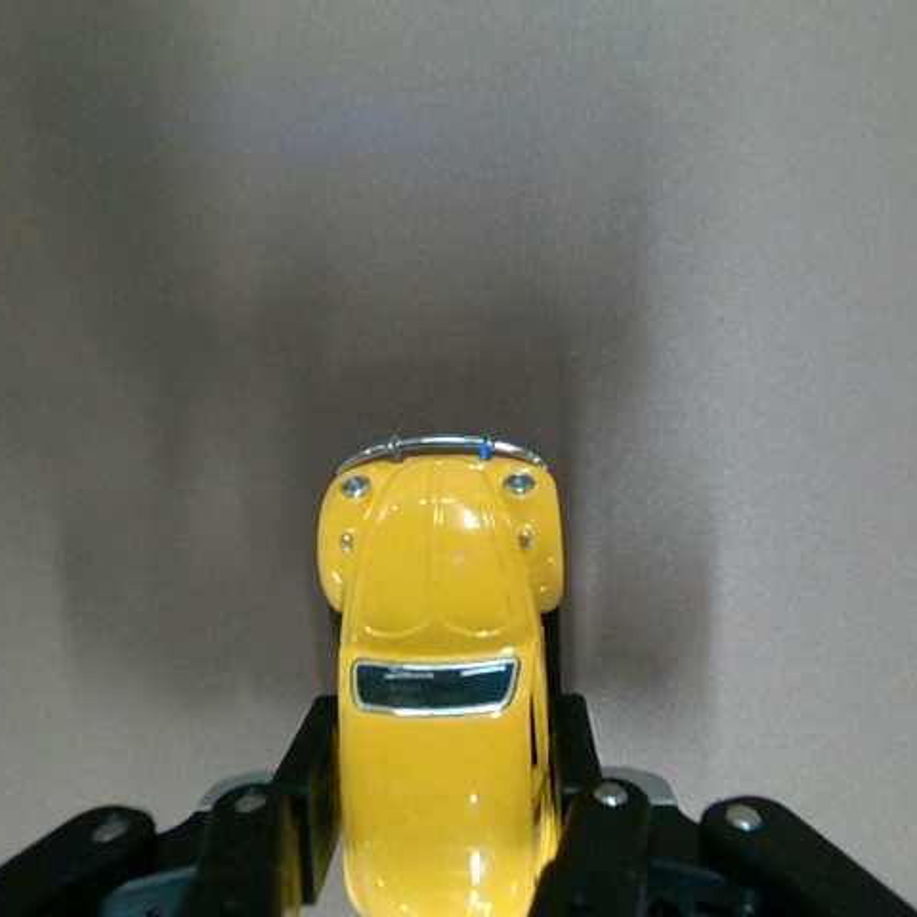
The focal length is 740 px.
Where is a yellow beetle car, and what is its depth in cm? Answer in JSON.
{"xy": [442, 530], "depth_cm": 12.8}
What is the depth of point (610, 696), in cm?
16.2
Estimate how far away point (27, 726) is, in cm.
16.3
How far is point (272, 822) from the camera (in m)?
0.110
